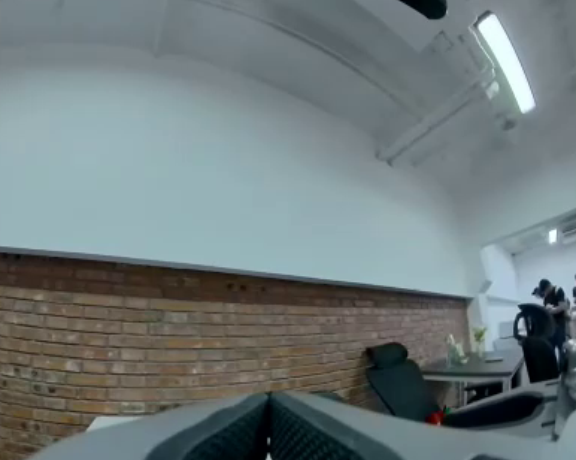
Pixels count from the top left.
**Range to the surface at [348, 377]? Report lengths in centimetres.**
about 119.8 centimetres

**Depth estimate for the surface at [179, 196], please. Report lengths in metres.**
about 1.010 metres

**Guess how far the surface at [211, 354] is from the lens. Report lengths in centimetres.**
about 88.5 centimetres

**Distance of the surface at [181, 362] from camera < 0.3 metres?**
nope

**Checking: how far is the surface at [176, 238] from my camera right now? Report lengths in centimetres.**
about 91.8 centimetres

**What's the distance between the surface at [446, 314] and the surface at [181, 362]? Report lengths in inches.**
about 106.4 inches

